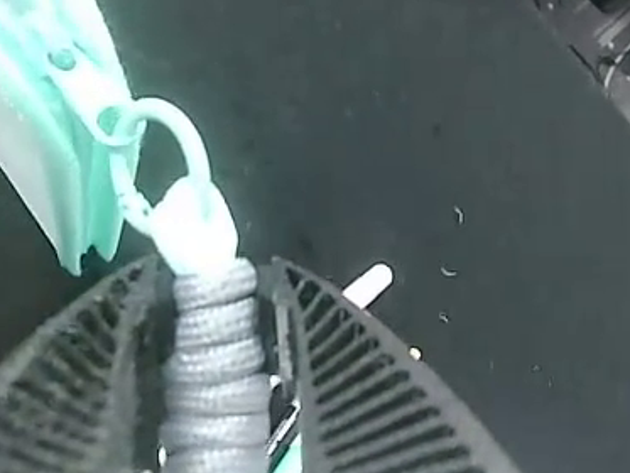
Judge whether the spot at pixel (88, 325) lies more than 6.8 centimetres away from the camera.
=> yes
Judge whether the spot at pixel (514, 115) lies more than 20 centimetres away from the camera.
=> yes
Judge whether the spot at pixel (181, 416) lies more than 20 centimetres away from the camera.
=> no
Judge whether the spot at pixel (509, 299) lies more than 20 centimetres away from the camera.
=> yes
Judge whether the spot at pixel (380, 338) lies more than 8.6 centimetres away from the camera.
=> yes
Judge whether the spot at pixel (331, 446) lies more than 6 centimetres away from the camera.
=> yes
